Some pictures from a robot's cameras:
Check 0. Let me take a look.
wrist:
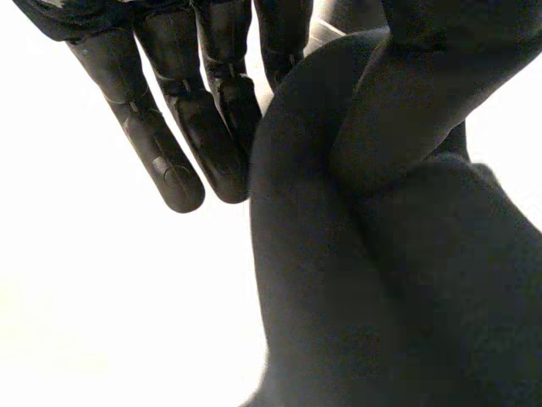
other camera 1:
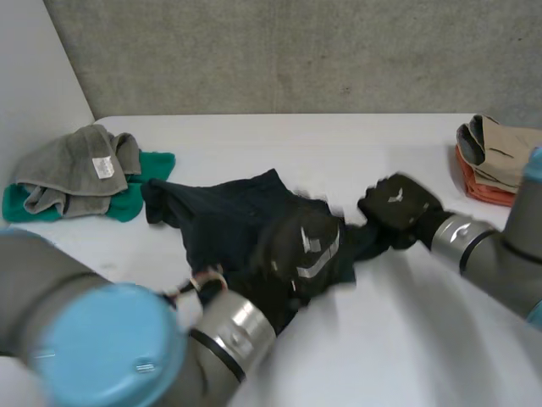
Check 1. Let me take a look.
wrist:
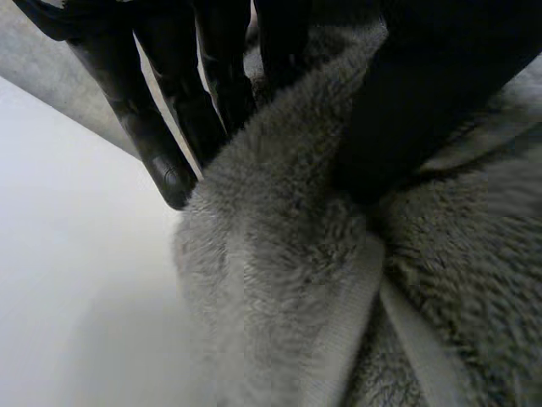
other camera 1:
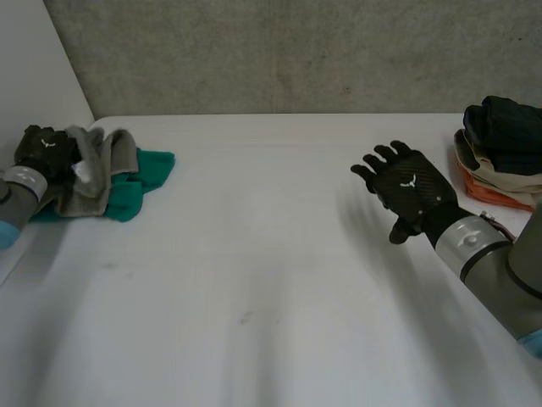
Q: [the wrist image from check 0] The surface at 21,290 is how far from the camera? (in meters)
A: Looks like 0.584 metres.
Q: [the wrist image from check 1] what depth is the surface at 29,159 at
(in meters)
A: Roughly 0.357 metres.
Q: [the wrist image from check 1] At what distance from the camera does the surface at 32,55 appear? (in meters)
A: 0.412 metres or so.
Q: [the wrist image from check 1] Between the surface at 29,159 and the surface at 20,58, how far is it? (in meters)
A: 0.152 metres
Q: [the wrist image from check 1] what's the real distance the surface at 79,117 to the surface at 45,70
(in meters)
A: approx 0.066 metres
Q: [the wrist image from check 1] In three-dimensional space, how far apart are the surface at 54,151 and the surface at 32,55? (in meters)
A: The distance is about 0.137 metres.
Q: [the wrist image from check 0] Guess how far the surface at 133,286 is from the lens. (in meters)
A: I'd estimate 0.692 metres.
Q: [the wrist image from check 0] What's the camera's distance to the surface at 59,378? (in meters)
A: It's roughly 0.572 metres from the lens.
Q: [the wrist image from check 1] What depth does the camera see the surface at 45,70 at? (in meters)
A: Estimated at 0.419 metres.
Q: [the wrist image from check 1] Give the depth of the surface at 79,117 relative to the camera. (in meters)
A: It's about 0.440 metres away.
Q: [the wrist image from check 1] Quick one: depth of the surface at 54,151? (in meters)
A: Close to 0.383 metres.
